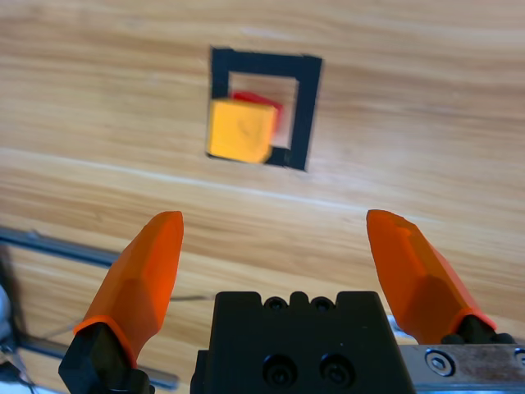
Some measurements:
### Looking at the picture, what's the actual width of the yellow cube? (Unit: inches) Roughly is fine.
2 in.

